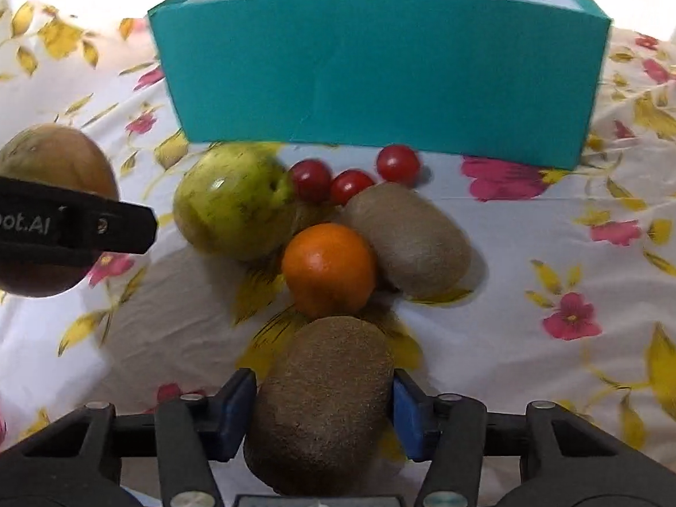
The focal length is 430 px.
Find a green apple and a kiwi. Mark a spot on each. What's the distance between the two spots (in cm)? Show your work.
Green apple: pixel (232, 202), depth ≈ 18.1 cm
Kiwi: pixel (322, 400), depth ≈ 10.9 cm
Difference in the image plane ≈ 7.5 cm
Depth difference = 18.1 − 10.9 = 7.2 cm
Total distance = √(difference in the image plane² + depth difference²) = √(7.5² + 7.2²) = 10.4 cm
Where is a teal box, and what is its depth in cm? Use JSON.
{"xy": [382, 67], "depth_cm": 22.7}
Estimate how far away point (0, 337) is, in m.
0.205
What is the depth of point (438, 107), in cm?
23.9
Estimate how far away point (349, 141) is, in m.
0.277
